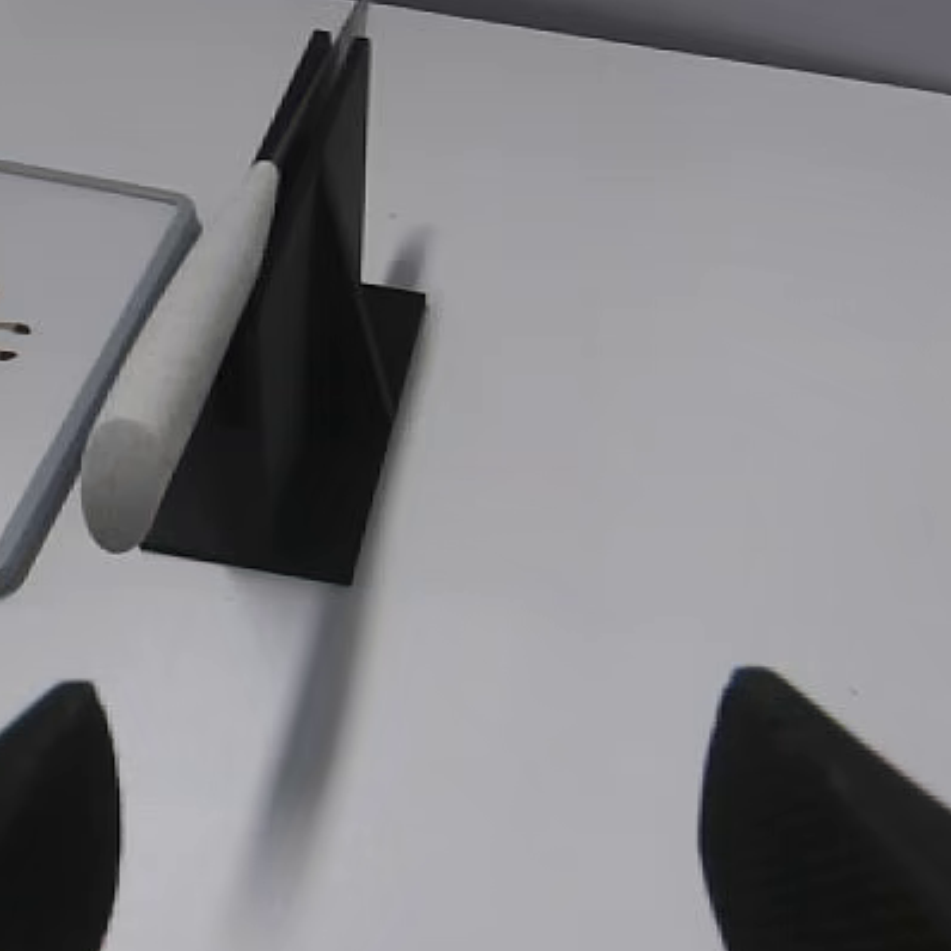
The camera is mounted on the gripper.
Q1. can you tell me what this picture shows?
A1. a pale tabletop seen between two dark gripper fingers, with a black stand, a white cylinder next to it and part of a grey-rimmed white board or tray at the left.

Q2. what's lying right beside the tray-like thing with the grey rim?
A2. a white cylinder

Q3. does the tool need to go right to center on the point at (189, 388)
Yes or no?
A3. no

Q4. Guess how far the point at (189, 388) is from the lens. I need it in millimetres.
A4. 282 millimeters

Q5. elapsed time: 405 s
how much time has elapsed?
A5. 405 seconds

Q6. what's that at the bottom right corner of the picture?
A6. it's a dark, pointed gripper finger.

